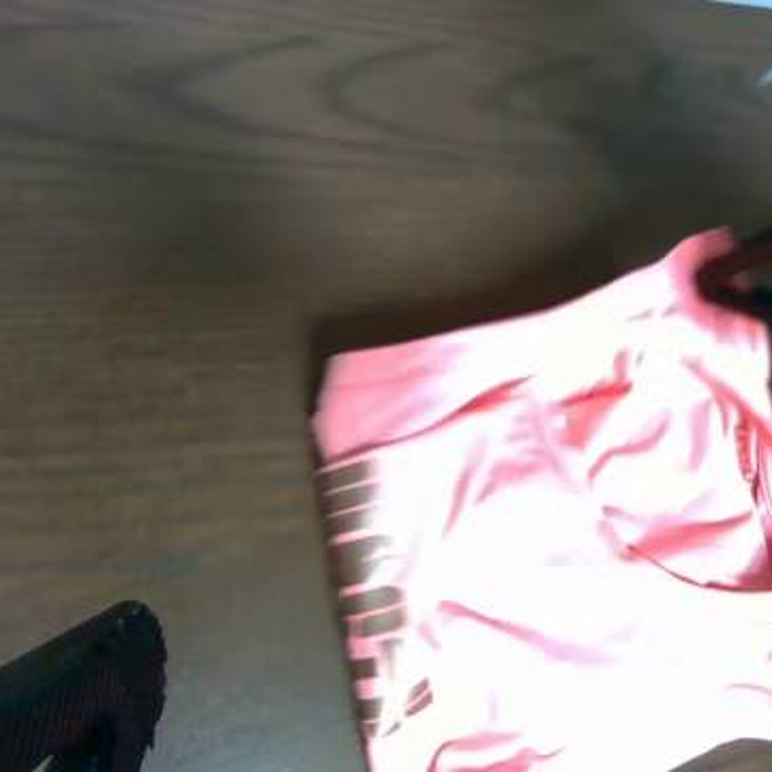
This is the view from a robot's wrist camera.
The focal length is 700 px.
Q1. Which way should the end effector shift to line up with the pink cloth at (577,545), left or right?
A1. The answer is right.

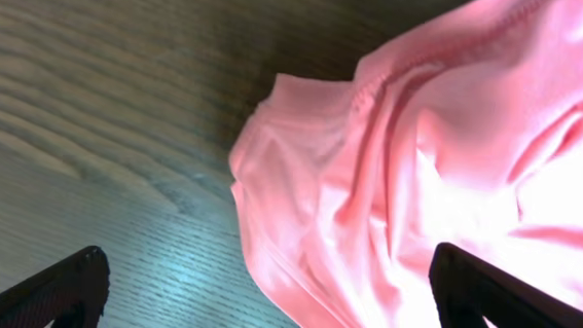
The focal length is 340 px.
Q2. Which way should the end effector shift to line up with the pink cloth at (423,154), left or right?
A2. The answer is right.

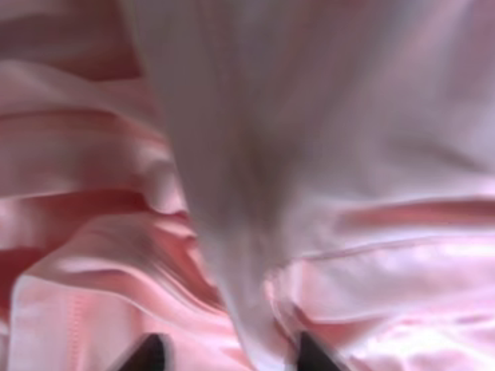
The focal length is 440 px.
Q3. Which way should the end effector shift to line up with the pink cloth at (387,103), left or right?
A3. The answer is right.

